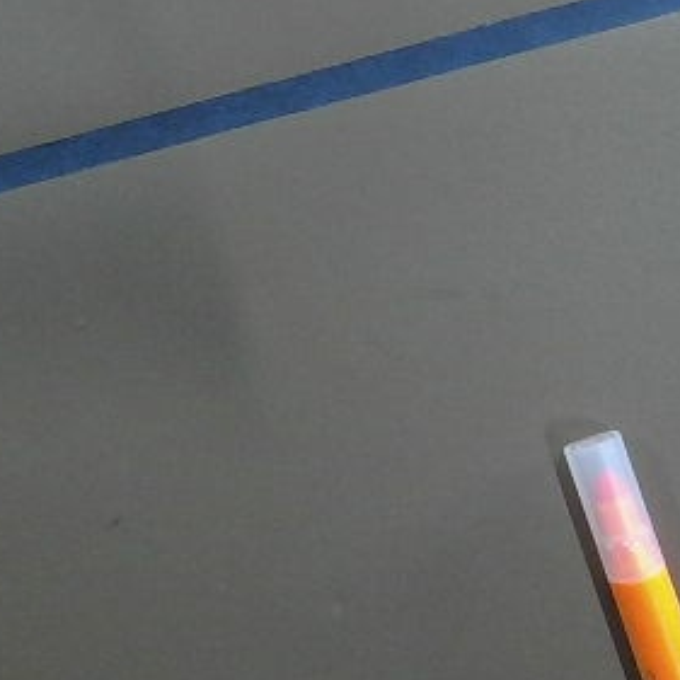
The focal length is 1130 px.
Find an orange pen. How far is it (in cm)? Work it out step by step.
Position in the image: (644, 596)
Edges: (619, 615), (676, 595)
Span in the image = √((676 − 619)² + (615 − 595)²) = 60 px
True span ≈ 1.6 cm
Depth = focal length × true span ÷ span in the image = 1130 × 1.6 ÷ 60 = 30.1 cm
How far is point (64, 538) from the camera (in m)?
0.31
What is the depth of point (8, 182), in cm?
31.4
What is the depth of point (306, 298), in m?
0.31
